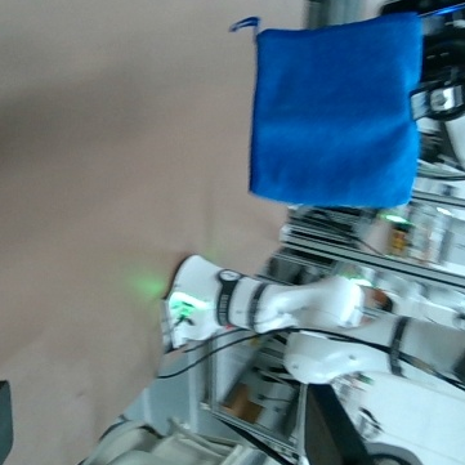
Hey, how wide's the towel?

10.2 cm

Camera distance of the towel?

32.6 cm

